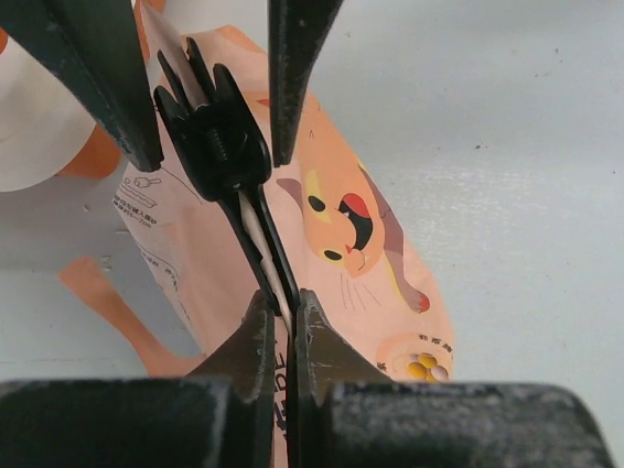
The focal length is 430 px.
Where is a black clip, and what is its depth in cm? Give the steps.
Pixel: (219, 144)
Opposite edges: (201, 195), (270, 161)
Size in pixels = √((270 − 201)² + (195 − 161)²) = 77 px
True size ≈ 2.2 cm
Distance = focal length × true size ÷ size in pixels = 430 × 2.2 ÷ 77 = 12.3 cm
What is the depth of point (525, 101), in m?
0.310
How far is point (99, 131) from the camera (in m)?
0.303
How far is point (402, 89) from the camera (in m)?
0.319
